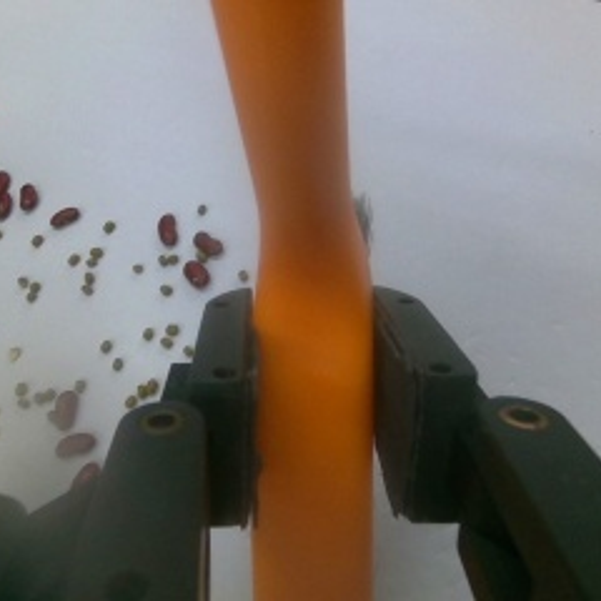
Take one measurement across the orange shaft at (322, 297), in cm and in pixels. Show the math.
True span ≈ 2.0 cm
Endpoints: (256, 302), (369, 294)
Span in the image = √((369 - 256)² + (302 - 294)²) = 113 px
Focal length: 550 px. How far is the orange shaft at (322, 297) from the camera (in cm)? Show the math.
Depth = focal length · true span / span in the image = 550 · 2.0 / 113 = 9.7 cm
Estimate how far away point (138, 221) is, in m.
0.260
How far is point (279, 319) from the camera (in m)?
0.092
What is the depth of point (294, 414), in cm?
8.8
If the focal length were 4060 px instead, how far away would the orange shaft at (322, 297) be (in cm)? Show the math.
Depth = focal length · true span / span in the image = 4060 · 2.0 / 113 = 71.9 cm
